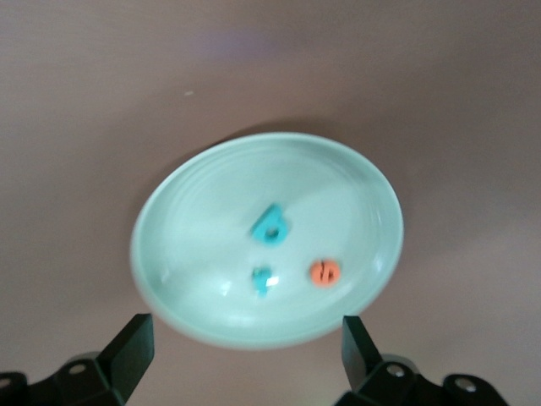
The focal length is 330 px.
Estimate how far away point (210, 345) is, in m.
0.323
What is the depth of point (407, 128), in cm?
22.7
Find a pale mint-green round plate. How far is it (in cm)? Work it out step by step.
Location: (198, 253)
Edge pixels: (133, 268), (400, 214)
Size in pixels = √((400 - 133)² + (268 - 214)²) = 272 px
Physical size ≈ 19.4 cm
Depth = focal length × physical size / size in pixels = 330 × 19.4 / 272 = 23.5 cm
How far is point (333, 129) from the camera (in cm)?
22.1
